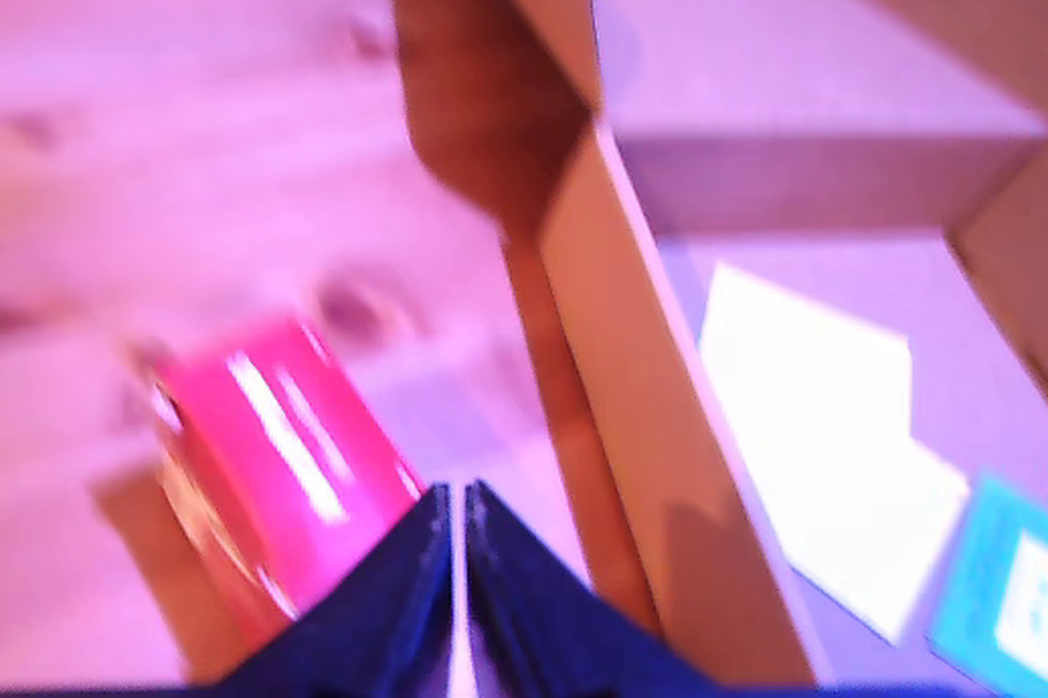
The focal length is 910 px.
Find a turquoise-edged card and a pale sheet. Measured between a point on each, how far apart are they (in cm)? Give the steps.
Turquoise-edged card: pixel (1010, 593), depth: about 30.4 cm
Pale sheet: pixel (828, 456), depth: about 32.4 cm
Offset across the image: about 6.7 cm
Depth offset = 32.4 - 30.4 = 2.0 cm
Distance = sqrt(offset across the image^2 + depth offset^2) = sqrt(6.7^2 + 2.0^2) = 7.0 cm
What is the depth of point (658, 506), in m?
0.268
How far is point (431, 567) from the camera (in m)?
0.100
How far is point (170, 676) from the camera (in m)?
0.246
